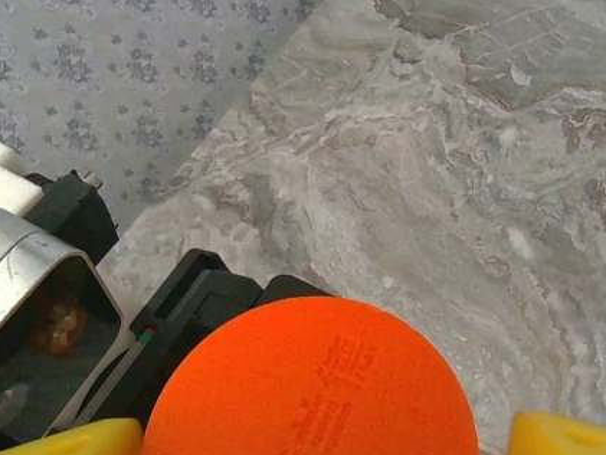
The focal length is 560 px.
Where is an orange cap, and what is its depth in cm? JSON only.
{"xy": [310, 448], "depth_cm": 8.0}
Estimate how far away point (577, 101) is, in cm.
49.1
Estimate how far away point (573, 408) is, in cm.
37.2
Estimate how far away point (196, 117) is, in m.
0.79
